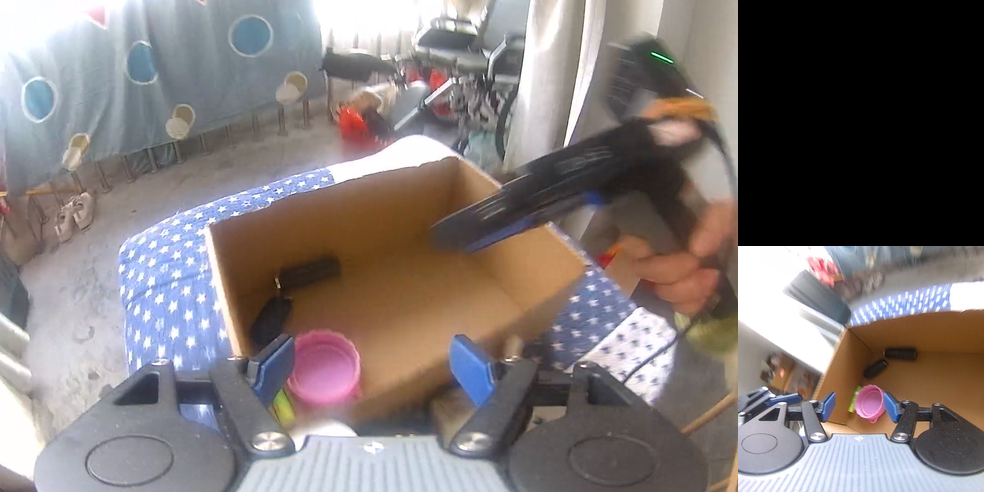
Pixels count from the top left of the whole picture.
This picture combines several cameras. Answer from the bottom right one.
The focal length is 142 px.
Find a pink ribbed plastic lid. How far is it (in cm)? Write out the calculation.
Position in the image: (869, 404)
Opposite edges: (862, 418), (879, 387)
Size in pixels = √((879 - 862)² + (418 - 387)²) = 35 px
Actual size ≈ 7.6 cm
Distance = focal length × actual size / size in pixels = 142 × 7.6 / 35 = 30.8 cm
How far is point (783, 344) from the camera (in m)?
1.018
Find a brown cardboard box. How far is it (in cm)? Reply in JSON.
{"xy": [932, 321], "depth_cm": 20.8}
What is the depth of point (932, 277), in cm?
119.5
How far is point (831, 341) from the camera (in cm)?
143.0
